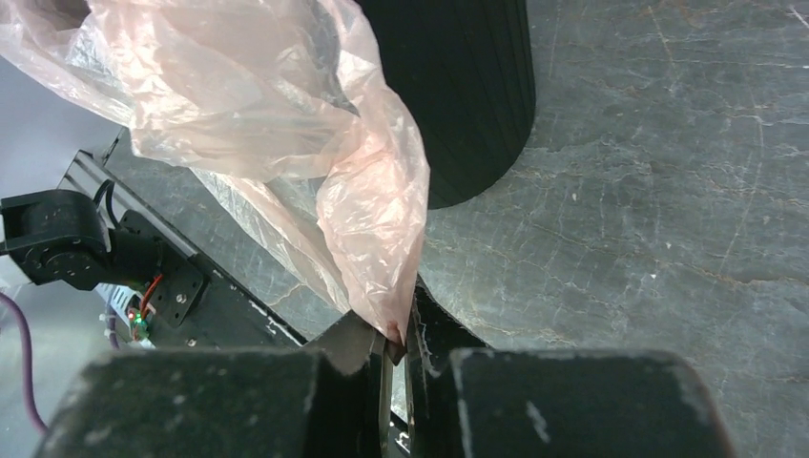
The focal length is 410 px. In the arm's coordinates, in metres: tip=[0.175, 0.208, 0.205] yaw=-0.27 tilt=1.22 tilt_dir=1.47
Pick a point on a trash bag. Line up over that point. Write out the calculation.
Trash bag: pixel (239, 81)
Spot straight below the gripper: (506, 318)
Error right in the image ≈ -0.016 m
Error up in the image ≈ 0.044 m
Image right, in the arm's axes = (cos(yaw), sin(yaw)) = (cos(-0.27), sin(-0.27)) = (0.964, -0.267)
Image up, in the arm's axes = (-sin(yaw), cos(yaw)) = (0.267, 0.964)
Move = error right × image right + error up × image up = -0.016 × (0.964, -0.267) + 0.044 × (0.267, 0.964) = (-0.004, 0.047) m
New position = tip + move = (0.175, 0.208) + (-0.004, 0.047) = (0.171, 0.255) m
Distance to move = √((-0.004)² + 0.047²) = 0.047 m
Lined up to begin with (within 0.02 m)? 0.047 ≥ 0.02, so no
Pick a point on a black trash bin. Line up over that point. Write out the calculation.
Black trash bin: pixel (453, 42)
Spot straight below the gripper: (506, 318)
Error right in the image ≈ 0.017 m, after correcting for the viewing angle (in raw pixels, the point is left of the landing spot)
Error up in the image ≈ 0.119 m
Image right, in the arm's axes = (cos(yaw), sin(yaw)) = (cos(-0.27), sin(-0.27)) = (0.964, -0.267)
Image up, in the arm's axes = (-sin(yaw), cos(yaw)) = (0.267, 0.964)
Move = error right × image right + error up × image up = 0.017 × (0.964, -0.267) + 0.119 × (0.267, 0.964) = (0.048, 0.110) m
New position = tip + move = (0.175, 0.208) + (0.048, 0.110) = (0.223, 0.318) m
Distance to move = √(0.048² + 0.110²) = 0.120 m
Lined up to begin with (within 0.02 m)? 0.120 ≥ 0.02, so no
